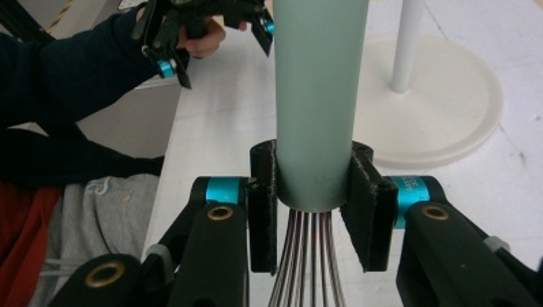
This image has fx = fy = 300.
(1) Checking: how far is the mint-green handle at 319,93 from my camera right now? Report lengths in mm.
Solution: Looks like 79 mm.
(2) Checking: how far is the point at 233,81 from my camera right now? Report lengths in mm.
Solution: Looks like 418 mm.
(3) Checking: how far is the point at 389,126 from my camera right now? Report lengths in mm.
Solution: Looks like 308 mm.
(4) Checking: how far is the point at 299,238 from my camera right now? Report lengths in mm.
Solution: Looks like 91 mm.
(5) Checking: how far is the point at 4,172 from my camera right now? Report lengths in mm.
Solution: Looks like 452 mm.
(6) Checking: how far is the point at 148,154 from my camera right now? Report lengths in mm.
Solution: Looks like 1278 mm.
